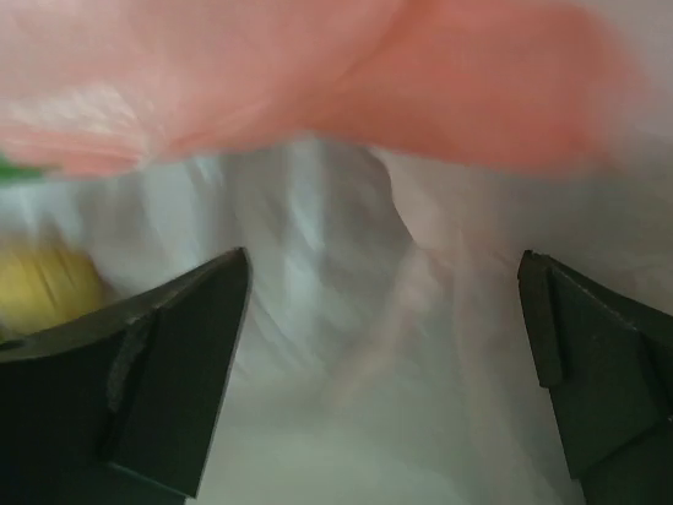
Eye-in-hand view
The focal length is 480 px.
Q1. To slide the pink bag near (173, 38) toward the centre of the photo, which side of it should you push on, right or left?
A1. left

Q2. If I crop the image to keep only what lies left of the gripper, will the yellow ribbed fruit near (50, 284) still be in the crop?
A2. yes

Q3. Scanning this image left to right, as in English, would you reach the pink bag near (173, 38) before or after the centre?
A3. before

